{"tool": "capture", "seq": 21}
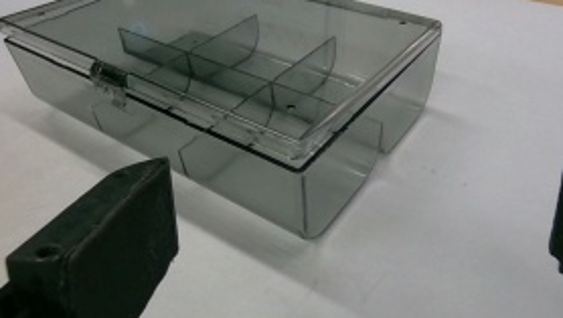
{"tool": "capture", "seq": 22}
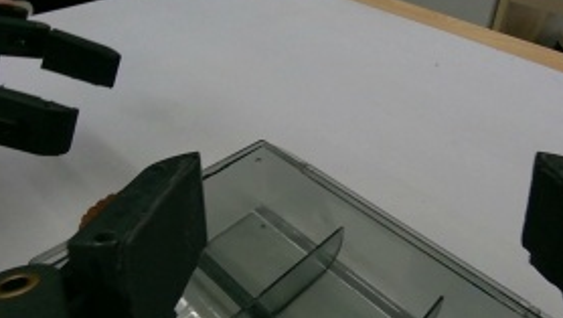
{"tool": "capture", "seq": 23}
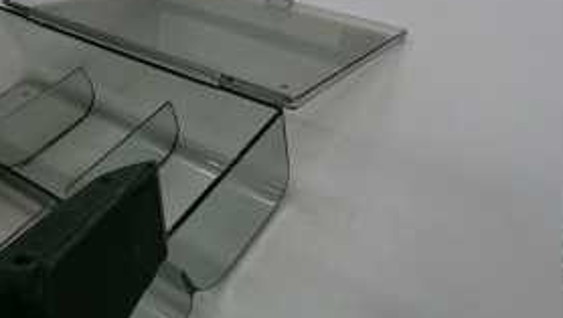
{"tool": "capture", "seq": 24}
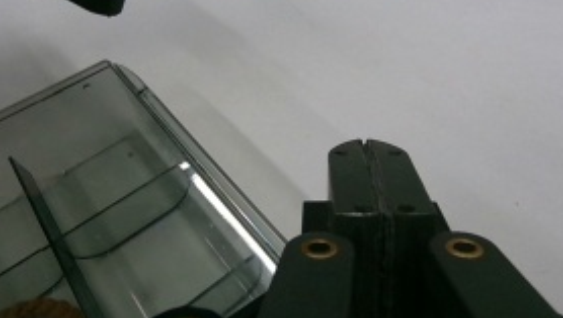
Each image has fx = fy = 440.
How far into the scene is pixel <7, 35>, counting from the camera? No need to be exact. 334 mm
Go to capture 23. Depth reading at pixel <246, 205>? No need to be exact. 157 mm
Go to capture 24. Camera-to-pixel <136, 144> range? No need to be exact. 246 mm
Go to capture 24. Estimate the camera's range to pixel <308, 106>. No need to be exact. 247 mm
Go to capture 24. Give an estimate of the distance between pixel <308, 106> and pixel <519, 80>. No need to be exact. 121 mm
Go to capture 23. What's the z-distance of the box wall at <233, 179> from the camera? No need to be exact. 142 mm
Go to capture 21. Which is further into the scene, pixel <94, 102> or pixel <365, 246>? pixel <94, 102>
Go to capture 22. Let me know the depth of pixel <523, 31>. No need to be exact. 1588 mm
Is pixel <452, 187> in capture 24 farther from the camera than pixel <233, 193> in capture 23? yes
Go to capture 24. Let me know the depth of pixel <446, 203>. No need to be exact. 196 mm
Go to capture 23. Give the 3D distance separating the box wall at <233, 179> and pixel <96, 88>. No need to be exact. 126 mm
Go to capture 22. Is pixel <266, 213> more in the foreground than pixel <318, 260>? no
